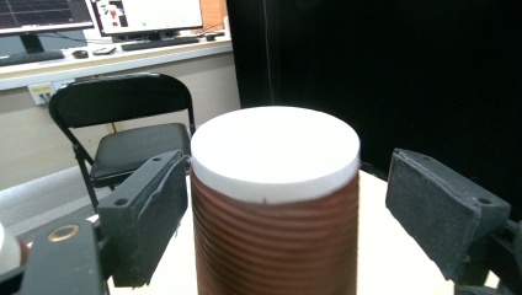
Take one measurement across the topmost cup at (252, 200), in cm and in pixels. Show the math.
Real size ≈ 6.0 cm
Edge pixels: (192, 200), (357, 200)
Apparent size = 357 - 192 = 165 px
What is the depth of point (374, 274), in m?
0.327
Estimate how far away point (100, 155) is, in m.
1.083
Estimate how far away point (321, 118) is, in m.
0.124
